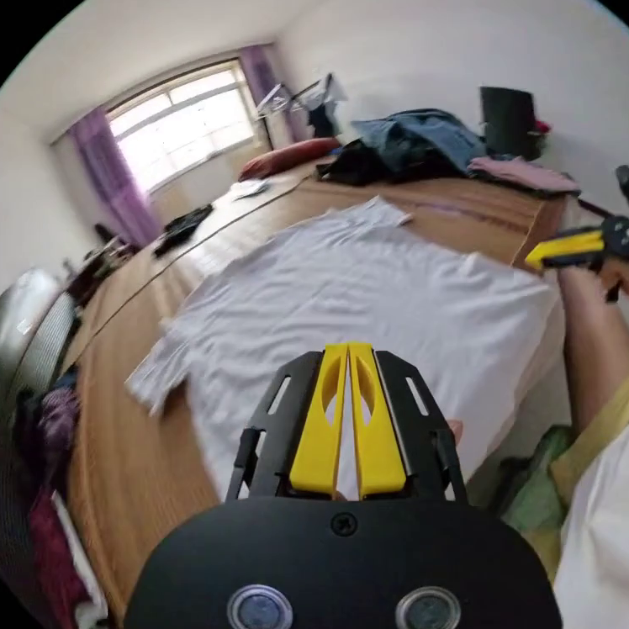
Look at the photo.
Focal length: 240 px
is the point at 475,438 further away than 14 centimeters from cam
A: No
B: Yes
B
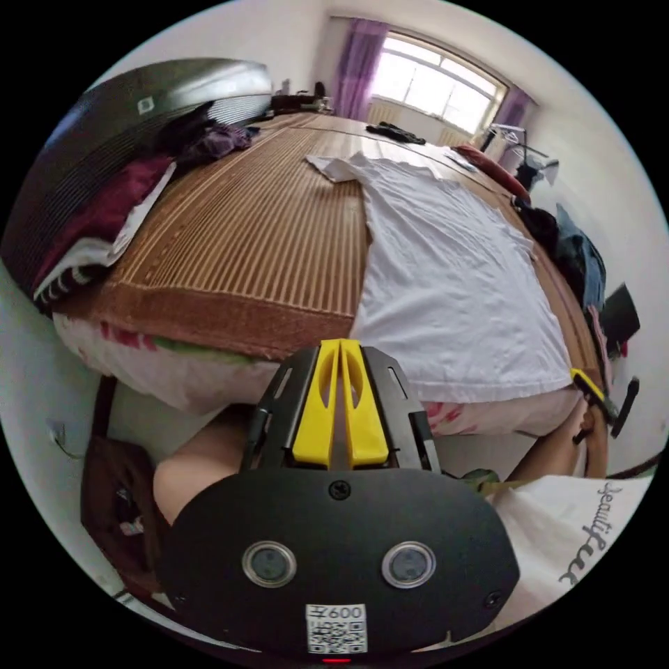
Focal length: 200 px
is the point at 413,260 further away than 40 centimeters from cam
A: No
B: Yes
A
